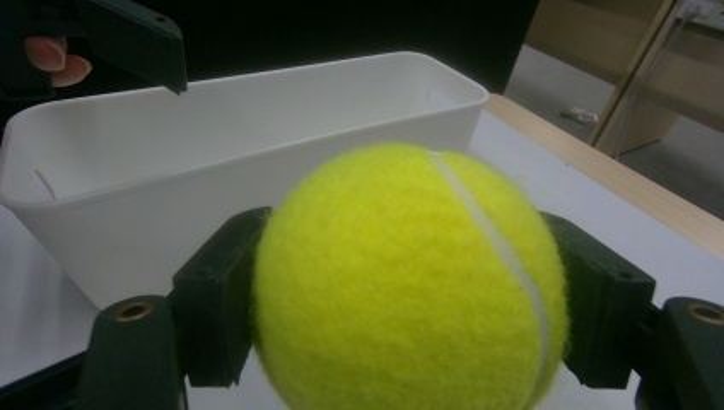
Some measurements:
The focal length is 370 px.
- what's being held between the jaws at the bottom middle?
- a yellow tennis ball
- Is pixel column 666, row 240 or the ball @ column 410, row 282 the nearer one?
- The nearer one is the ball @ column 410, row 282.
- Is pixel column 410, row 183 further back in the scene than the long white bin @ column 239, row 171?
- No
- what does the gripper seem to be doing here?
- moving a ball into or out of a bin
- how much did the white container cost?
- can't tell its price from a photo.
